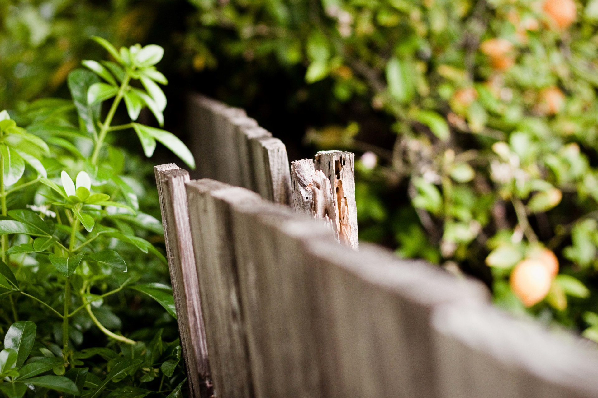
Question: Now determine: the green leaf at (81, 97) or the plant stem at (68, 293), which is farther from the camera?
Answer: The green leaf.

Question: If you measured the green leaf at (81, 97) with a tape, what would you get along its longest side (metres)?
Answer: Approximately 0.108 metres.

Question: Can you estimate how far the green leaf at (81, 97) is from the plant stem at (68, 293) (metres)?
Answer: Approximately 0.343 metres.

